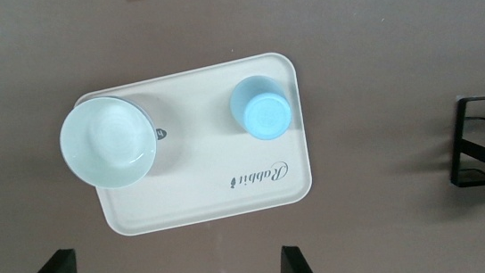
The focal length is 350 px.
[request] Which half of the photo, left or right, would you crop off to get rid of the white bowl-like cup near [107, 139]?
[reply] Left.
[request] If a box is put right beside the white bowl-like cup near [107, 139] on its left-hand side in the picture, is it horizontally closer to the light blue cup near [259, 106] than the white bowl-like cup near [107, 139] is?
[reply] No.
